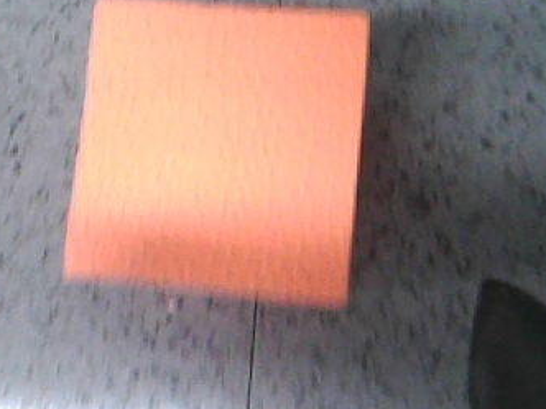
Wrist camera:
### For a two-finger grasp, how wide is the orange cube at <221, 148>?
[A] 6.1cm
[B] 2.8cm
A

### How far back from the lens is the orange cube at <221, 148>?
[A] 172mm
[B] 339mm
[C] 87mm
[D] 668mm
A

